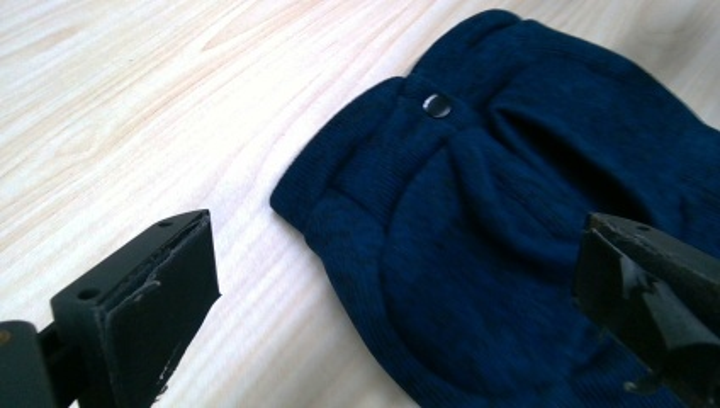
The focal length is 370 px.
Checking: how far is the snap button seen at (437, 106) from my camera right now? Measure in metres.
0.168 m.
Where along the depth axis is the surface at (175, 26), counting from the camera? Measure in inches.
8.0 in.
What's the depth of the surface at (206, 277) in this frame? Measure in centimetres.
8.5 cm.
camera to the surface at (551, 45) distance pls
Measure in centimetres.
18.5 cm.
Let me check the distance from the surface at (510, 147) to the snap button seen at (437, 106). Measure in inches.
1.5 in.
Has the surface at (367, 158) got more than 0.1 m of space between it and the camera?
Yes.
